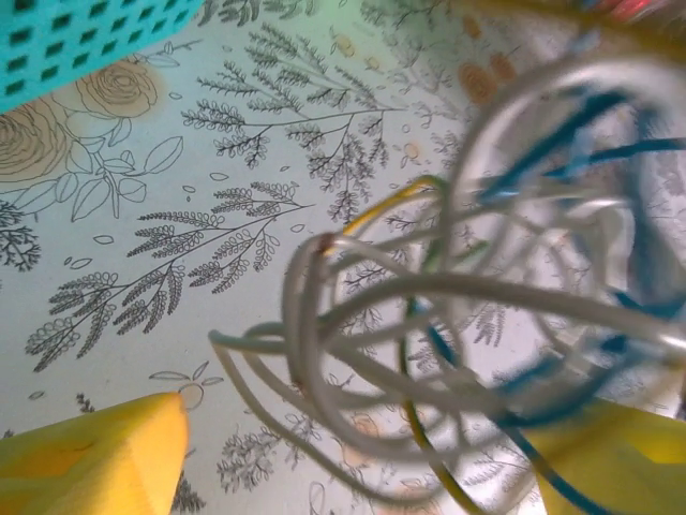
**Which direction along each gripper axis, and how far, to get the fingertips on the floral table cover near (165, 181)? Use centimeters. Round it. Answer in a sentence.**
You'd move 7 centimeters to the left, 3 centimeters up and 8 centimeters forward.

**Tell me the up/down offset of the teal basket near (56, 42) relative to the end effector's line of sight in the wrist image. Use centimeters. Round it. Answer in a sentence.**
That's 8 centimeters up, gripper frame.

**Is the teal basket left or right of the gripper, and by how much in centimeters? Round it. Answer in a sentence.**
I'd say 8 centimeters to the left.

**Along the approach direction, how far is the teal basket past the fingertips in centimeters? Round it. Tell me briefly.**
Something like 5 centimeters.

